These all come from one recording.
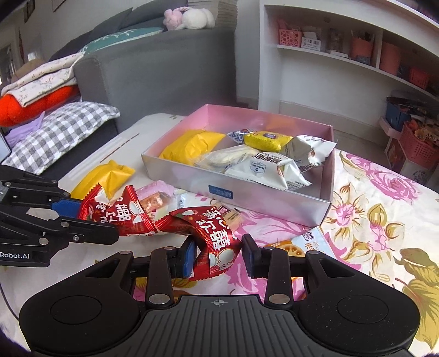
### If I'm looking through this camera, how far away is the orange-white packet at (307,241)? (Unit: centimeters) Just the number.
19.0

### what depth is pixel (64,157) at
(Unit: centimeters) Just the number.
35.7

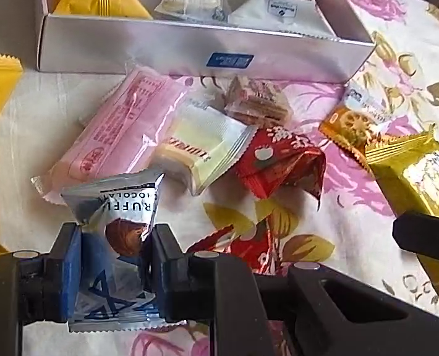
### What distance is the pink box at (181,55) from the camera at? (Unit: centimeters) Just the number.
27.8

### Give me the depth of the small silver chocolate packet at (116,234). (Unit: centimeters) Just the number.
14.2

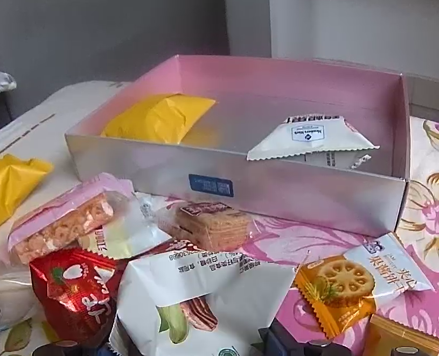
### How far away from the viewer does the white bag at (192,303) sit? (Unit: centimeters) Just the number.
12.4

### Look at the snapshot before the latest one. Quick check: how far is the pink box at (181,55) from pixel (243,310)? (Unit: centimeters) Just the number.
22.1

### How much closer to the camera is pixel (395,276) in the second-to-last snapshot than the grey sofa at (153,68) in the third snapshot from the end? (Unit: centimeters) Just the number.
24.7

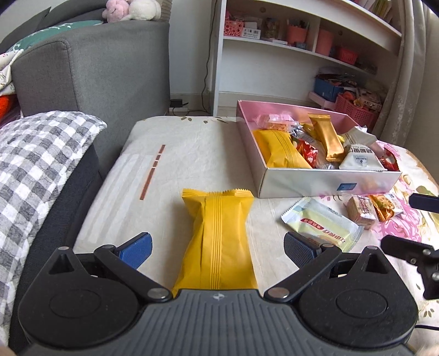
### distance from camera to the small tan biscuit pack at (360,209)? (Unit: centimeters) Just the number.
20.3

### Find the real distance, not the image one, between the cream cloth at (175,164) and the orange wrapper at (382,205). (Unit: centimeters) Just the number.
30.0

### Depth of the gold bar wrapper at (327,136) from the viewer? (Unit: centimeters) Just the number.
27.3

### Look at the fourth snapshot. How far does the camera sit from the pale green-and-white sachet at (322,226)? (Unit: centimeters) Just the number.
19.3

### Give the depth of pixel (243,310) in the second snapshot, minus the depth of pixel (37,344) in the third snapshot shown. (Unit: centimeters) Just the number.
-10.5

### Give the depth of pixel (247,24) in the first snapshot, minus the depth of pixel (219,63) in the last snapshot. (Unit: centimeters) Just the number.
15.9

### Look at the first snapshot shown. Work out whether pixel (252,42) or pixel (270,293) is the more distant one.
pixel (252,42)

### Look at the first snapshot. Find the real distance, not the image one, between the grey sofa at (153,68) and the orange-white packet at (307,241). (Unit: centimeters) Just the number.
61.8

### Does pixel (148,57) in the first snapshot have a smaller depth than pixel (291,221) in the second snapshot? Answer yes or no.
no

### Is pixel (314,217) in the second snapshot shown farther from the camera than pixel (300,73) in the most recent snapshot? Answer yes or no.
no

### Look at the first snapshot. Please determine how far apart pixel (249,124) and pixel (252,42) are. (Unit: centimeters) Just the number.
83.8

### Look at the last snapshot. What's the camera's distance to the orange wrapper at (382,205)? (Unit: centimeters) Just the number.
22.0

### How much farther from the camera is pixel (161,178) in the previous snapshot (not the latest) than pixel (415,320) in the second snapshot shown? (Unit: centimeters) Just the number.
20.3

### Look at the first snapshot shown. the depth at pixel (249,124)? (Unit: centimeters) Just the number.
37.7

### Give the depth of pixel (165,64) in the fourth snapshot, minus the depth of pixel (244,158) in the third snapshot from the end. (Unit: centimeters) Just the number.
55.0

